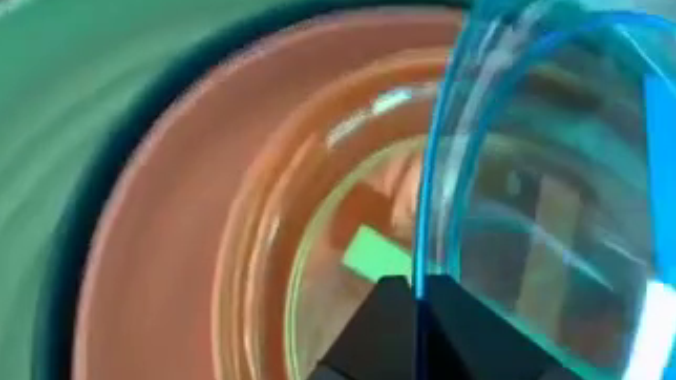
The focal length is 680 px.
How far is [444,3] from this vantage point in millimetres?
179

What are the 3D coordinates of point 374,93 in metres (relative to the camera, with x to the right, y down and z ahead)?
(0.009, -0.023, 0.162)

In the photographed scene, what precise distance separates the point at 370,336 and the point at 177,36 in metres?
0.104

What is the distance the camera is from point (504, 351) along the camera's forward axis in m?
0.077

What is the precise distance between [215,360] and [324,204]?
4.3 cm

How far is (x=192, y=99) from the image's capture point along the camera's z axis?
142 mm

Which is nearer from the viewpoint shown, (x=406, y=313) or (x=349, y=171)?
(x=406, y=313)

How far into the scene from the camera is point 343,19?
163 mm

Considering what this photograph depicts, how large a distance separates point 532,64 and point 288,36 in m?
0.054

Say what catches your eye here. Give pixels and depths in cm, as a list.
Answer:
- brown plate (145, 303): 12.5 cm
- small orange plate (301, 259): 14.5 cm

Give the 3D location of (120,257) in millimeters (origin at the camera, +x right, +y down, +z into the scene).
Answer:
(-40, 12, 126)

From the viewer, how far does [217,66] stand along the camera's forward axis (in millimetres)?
151

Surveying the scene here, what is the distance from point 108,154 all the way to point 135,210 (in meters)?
0.015

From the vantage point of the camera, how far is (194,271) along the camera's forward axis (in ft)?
0.435

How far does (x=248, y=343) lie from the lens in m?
0.132

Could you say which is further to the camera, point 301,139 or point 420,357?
point 301,139

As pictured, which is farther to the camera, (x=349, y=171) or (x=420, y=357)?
(x=349, y=171)

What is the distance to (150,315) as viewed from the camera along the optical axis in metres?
0.125
